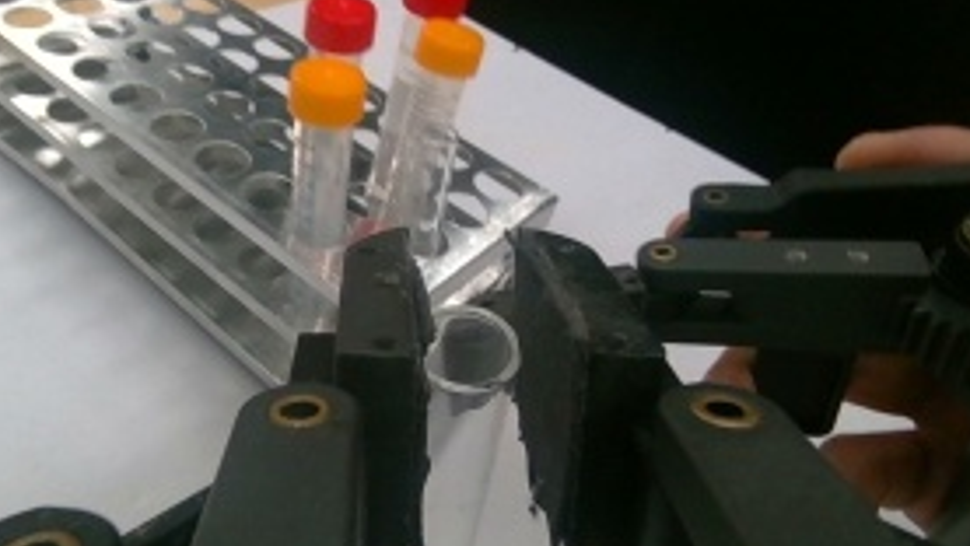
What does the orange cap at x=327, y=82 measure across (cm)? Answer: Around 1.9 cm.
